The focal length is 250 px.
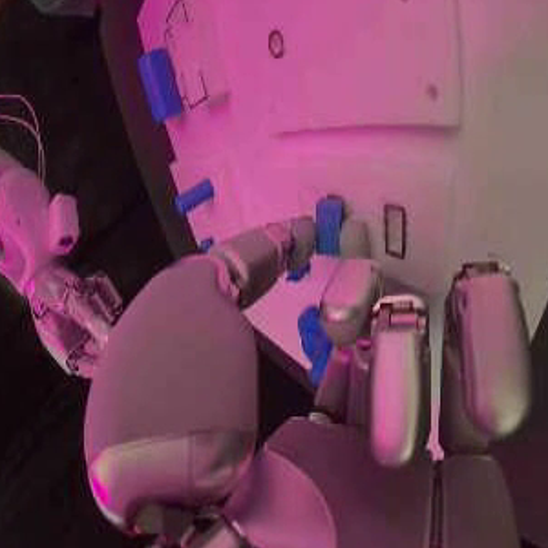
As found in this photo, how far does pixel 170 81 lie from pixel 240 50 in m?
0.112

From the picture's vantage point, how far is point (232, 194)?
0.721 feet

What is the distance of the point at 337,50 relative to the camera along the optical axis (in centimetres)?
9.0

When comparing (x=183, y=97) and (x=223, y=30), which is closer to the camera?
(x=223, y=30)

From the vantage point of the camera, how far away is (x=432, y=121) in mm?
75

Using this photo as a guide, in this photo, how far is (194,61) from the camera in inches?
6.02

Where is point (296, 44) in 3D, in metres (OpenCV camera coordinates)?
(0.009, -0.092, 0.103)

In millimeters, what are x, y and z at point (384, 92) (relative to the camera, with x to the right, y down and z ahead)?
(44, -60, 84)

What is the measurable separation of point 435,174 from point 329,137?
5.7cm

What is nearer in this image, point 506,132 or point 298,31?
point 506,132

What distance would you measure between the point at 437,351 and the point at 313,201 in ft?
0.350

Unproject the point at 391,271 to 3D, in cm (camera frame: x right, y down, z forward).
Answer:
(6.3, -0.1, 12.3)

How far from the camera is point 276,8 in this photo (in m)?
0.101

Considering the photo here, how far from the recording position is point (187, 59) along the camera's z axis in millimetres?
161

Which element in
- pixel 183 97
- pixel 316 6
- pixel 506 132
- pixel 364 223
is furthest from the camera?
pixel 183 97

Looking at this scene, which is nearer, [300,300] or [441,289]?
[441,289]

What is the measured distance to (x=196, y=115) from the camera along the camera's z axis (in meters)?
0.216

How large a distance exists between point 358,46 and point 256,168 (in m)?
0.109

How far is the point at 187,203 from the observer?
219 mm

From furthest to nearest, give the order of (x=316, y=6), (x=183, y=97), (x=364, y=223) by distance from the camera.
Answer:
1. (x=183, y=97)
2. (x=364, y=223)
3. (x=316, y=6)

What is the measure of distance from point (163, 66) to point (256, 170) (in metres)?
0.140

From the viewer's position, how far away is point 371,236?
0.123 m
